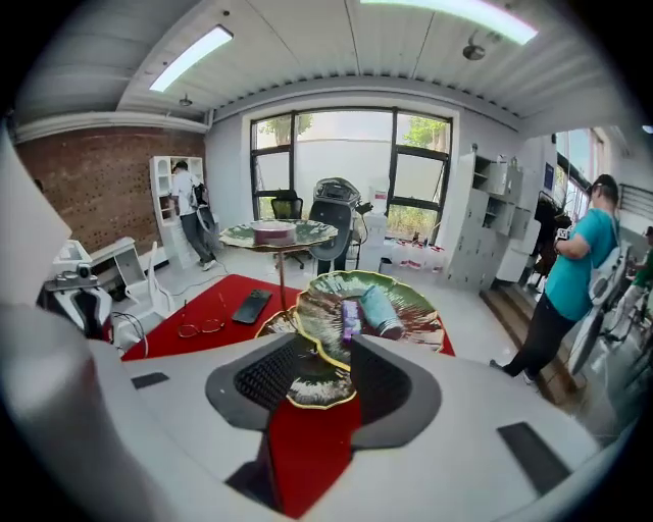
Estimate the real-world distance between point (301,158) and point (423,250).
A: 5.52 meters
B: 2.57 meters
B
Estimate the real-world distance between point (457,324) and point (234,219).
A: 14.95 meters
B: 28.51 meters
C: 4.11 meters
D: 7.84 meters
C
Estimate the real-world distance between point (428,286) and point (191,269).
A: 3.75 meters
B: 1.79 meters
A
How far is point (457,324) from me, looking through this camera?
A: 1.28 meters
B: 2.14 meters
A
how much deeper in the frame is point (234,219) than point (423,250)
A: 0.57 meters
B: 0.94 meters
B
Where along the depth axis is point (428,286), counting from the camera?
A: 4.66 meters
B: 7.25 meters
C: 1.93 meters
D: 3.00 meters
C
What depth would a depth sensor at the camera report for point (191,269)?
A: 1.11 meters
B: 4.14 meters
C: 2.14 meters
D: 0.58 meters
C
